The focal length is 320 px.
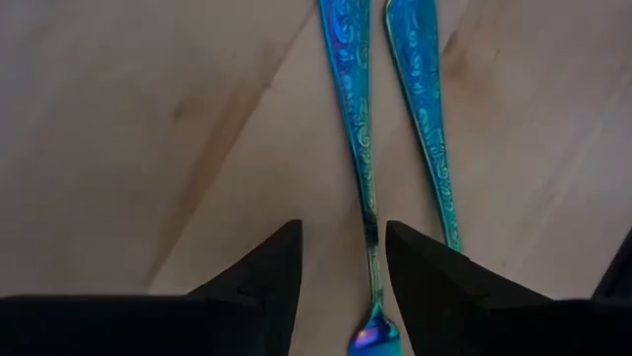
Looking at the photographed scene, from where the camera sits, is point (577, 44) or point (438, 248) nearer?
point (438, 248)

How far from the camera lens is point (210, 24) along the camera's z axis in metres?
0.090

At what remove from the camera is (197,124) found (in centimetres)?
9.4

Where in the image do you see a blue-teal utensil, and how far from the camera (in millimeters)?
[355,109], 105 millimeters

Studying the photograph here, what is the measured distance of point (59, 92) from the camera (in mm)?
81

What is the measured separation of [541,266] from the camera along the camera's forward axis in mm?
158

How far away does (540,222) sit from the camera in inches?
6.00

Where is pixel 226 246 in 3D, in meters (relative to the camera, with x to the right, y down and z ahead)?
(-0.030, 0.021, 0.103)

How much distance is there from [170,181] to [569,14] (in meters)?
0.171

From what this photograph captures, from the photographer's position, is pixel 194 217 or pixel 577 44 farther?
pixel 577 44

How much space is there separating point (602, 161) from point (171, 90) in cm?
19.9

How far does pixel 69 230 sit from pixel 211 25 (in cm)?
7.0

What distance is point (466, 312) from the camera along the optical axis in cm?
6.2

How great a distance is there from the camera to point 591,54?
14.3 centimetres

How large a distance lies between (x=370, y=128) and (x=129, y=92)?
0.074m

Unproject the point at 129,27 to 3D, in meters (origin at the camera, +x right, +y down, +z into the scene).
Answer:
(-0.050, -0.041, 0.084)

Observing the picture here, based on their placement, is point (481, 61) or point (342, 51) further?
point (481, 61)

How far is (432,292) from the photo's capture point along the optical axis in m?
0.075
